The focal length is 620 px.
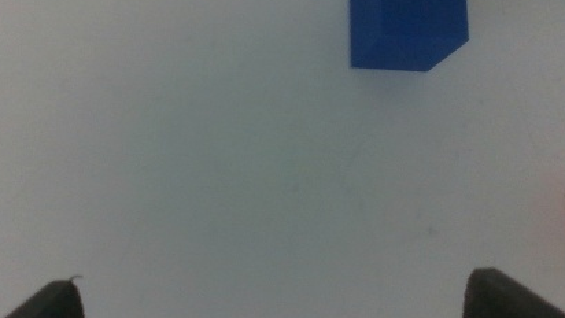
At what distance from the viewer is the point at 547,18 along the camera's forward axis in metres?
0.420

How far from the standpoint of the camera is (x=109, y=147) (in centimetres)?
33.9

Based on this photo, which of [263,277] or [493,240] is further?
[493,240]

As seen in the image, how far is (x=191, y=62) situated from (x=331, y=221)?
0.123 m

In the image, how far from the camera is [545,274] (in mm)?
380

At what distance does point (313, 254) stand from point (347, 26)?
142mm

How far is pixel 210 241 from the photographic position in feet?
1.119

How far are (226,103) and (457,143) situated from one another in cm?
14.3

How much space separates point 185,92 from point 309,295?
0.442ft

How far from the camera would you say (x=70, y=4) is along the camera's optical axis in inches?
13.80

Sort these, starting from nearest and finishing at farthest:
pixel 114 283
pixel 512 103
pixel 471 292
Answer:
1. pixel 471 292
2. pixel 114 283
3. pixel 512 103

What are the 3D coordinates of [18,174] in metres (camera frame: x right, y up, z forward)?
(-0.140, -0.008, 0.326)

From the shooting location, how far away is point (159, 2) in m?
0.363

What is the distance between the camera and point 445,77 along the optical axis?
39.4 centimetres

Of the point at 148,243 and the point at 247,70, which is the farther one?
the point at 247,70

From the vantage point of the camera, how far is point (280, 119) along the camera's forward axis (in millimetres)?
365

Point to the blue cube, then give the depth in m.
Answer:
(406, 8), 0.340 m

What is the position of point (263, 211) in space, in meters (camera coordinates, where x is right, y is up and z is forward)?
(-0.011, -0.030, 0.352)
